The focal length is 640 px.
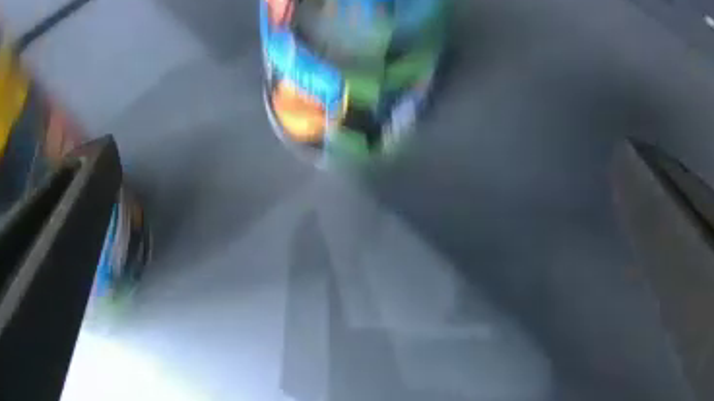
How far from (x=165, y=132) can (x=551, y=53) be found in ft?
0.552

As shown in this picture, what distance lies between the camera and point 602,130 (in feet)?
0.882

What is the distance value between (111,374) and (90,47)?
0.463 ft

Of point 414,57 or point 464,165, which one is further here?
point 464,165

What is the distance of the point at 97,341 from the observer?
8.73 inches

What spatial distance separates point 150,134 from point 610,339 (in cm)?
19.1

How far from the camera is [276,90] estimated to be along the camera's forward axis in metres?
0.225

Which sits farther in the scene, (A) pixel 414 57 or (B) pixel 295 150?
(B) pixel 295 150

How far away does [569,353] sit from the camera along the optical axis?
0.765 feet

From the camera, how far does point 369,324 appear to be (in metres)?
0.231

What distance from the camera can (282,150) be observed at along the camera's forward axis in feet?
0.836

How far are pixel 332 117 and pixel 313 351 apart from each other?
8.2 cm

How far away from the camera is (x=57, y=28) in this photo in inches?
10.72

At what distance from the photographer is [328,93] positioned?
0.669 feet

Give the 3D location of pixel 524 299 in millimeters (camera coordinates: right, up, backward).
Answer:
(61, -36, -239)

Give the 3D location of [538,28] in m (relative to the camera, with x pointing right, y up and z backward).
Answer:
(0.080, 0.077, -0.286)

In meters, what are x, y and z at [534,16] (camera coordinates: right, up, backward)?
(0.079, 0.082, -0.288)

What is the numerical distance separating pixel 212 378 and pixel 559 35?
0.204 metres

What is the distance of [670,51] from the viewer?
0.943 feet

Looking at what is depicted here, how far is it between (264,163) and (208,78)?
4.8cm
